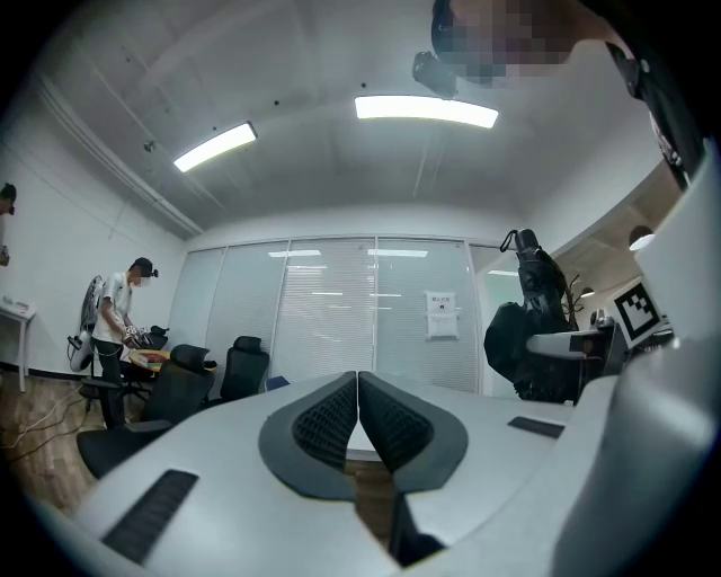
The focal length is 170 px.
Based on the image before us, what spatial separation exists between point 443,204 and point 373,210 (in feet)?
2.945

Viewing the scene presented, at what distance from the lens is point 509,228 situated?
1734mm

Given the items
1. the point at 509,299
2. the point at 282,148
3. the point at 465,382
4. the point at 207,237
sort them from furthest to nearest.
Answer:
the point at 207,237
the point at 282,148
the point at 509,299
the point at 465,382

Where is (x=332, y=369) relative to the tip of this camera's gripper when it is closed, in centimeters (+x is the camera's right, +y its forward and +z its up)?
(-25.2, 138.2, -70.5)

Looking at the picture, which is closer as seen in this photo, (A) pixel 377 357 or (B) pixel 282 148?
(A) pixel 377 357

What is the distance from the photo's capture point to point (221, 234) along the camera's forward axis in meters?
2.110

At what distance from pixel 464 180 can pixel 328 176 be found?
195.5cm

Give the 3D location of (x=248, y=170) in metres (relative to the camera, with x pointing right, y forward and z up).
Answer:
(-1.698, 2.034, 1.806)

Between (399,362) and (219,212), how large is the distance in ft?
11.406

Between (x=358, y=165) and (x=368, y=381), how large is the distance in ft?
8.639

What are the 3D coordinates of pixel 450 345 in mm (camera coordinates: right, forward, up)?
(863, 1459, -545)

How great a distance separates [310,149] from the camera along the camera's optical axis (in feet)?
6.061

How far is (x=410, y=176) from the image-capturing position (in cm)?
204.6

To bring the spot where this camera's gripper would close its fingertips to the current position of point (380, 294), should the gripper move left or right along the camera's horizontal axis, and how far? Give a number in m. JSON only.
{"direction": "right", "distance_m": 0.200}

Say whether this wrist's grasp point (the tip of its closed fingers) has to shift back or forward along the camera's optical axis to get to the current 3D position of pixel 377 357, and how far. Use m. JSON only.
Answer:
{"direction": "forward", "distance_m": 1.379}

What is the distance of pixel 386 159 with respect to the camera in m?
1.944

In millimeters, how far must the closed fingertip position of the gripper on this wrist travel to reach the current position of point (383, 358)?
1512

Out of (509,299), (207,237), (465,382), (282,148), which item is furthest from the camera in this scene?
(207,237)

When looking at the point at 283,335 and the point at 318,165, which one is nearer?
the point at 283,335

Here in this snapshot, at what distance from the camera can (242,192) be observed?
2288 millimetres

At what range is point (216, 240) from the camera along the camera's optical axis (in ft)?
6.859

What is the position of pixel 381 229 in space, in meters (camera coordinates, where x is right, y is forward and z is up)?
(0.253, 1.863, 0.669)

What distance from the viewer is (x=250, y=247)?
1989 mm

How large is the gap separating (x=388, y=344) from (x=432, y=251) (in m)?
1.081

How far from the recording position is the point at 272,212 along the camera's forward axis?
6.904ft

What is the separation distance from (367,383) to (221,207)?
333.1 cm

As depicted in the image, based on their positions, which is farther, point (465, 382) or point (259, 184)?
point (259, 184)
